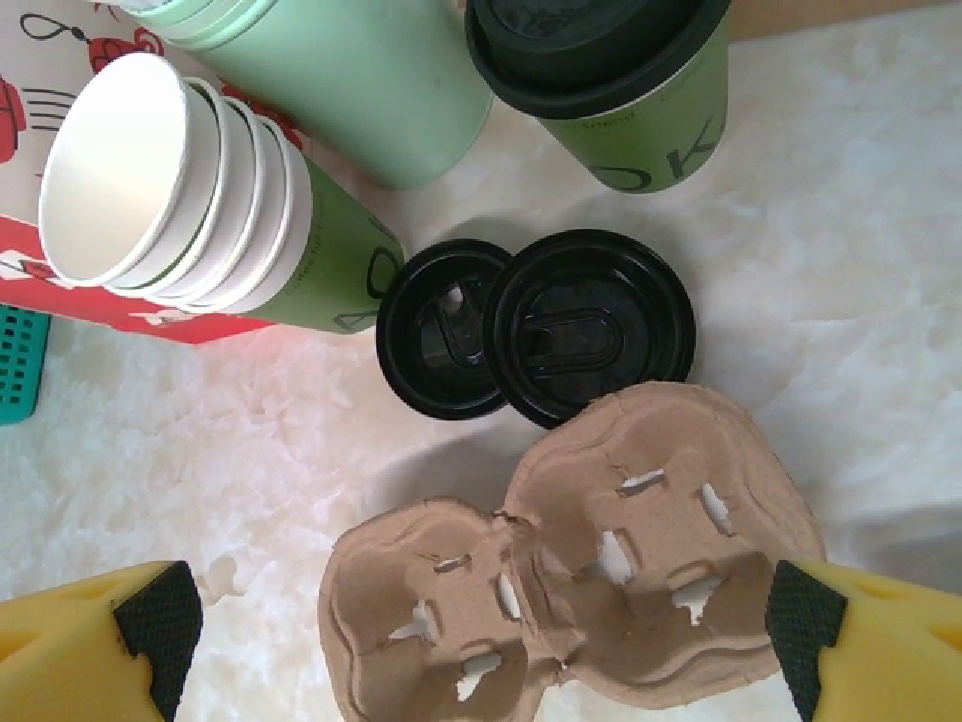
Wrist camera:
Does a band rising from the image's bottom edge touch the black lid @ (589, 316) before it touches the brown pulp cup carrier? No
If you widened the canvas to add room next to the black lid on the side away from the brown pulp cup carrier, which edge would you extend, right or left? Right
Which piece, left or right, would the brown pulp cup carrier land in if the picture were sliced top to bottom at a point between the black lid and the brown pulp cup carrier? Left
